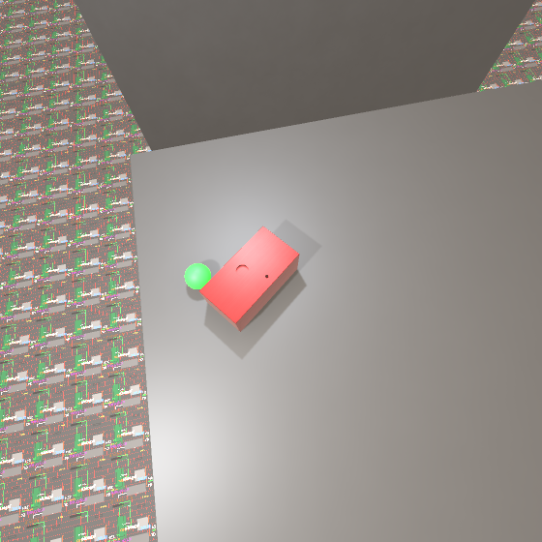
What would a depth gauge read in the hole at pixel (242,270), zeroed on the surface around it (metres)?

0.004 m

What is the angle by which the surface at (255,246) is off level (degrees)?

0 degrees

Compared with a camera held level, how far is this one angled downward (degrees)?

69 degrees

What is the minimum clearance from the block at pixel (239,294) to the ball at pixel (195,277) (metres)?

0.014 m

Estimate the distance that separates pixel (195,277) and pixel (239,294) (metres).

0.084 m

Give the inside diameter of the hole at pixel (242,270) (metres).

0.020 m

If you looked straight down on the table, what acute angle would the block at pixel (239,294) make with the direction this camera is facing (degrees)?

44 degrees

